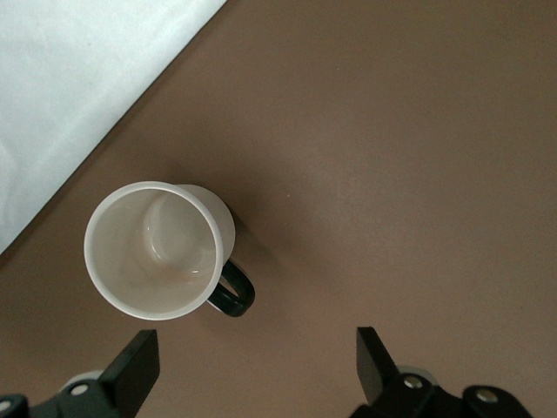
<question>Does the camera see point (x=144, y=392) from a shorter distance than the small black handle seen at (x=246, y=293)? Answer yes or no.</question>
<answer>yes</answer>
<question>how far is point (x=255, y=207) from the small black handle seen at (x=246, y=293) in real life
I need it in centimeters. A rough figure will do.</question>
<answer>8 cm</answer>
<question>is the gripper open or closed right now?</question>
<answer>It's open, with the two black fingers well apart.</answer>
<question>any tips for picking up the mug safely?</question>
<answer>Grip it gently by the handle or around the body, since it could chip or break if squeezed hard or dropped.</answer>
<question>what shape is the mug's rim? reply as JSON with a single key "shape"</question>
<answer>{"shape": "circular"}</answer>
